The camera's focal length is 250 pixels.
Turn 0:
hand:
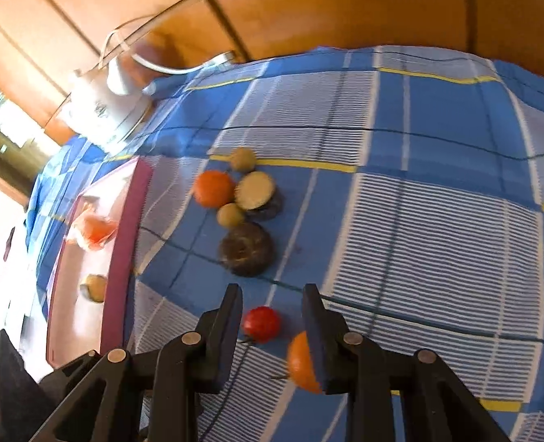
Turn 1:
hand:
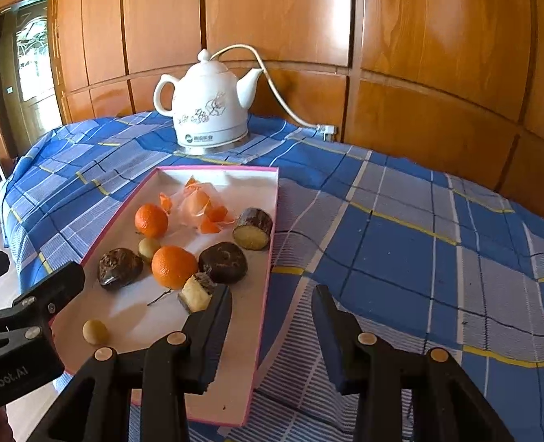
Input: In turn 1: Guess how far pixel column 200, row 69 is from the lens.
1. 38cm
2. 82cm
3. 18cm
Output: 1.
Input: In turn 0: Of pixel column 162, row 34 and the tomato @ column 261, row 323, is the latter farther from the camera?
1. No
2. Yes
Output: 1.
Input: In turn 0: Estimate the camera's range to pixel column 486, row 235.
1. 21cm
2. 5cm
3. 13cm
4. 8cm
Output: 3.
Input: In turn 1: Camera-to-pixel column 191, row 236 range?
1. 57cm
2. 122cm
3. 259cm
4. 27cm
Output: 4.
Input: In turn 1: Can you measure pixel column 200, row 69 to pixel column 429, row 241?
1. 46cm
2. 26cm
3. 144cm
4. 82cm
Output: 1.
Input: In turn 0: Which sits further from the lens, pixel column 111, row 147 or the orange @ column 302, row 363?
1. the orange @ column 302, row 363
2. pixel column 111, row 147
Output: 2.
